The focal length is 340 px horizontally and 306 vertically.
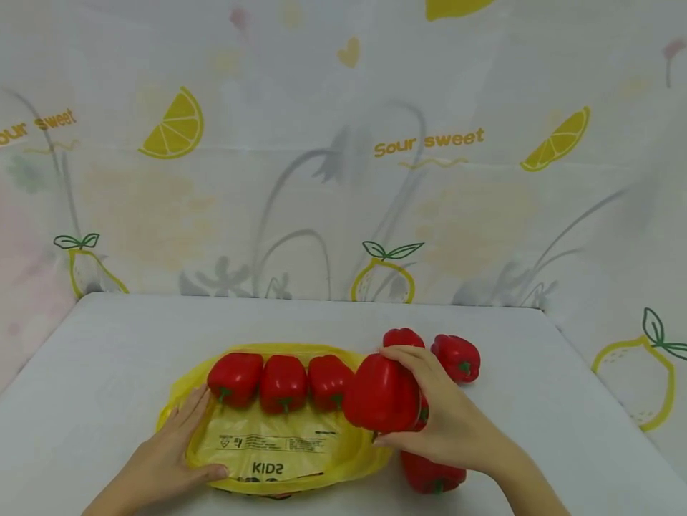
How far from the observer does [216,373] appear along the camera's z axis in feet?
1.57

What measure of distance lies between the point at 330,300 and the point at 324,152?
0.34m

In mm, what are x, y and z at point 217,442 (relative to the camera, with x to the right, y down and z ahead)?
(-172, 280, 449)

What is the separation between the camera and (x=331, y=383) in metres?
0.47

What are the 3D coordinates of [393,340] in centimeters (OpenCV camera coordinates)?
(8.5, 15.5, 58.1)

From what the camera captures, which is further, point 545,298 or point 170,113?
point 545,298

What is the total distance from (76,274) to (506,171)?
0.82 meters

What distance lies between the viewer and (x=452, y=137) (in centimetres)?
51.7

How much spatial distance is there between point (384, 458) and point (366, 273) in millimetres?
352

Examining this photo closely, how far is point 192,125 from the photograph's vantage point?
0.47 metres

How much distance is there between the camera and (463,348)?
0.57 meters

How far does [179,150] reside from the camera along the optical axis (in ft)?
1.60

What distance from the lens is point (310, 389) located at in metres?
0.49

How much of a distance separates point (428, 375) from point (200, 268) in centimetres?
47.4

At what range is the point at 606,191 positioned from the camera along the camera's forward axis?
584 millimetres

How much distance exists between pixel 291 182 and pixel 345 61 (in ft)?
0.66

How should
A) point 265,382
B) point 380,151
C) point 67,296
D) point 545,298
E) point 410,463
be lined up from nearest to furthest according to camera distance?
point 410,463 < point 265,382 < point 380,151 < point 67,296 < point 545,298

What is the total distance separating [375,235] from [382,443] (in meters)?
0.39

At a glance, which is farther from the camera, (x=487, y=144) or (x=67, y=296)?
(x=67, y=296)

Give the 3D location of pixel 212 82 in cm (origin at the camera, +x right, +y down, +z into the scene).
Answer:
(-17.6, -26.2, 44.2)

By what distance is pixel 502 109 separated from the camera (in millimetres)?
498

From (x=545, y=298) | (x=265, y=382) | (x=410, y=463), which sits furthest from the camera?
(x=545, y=298)
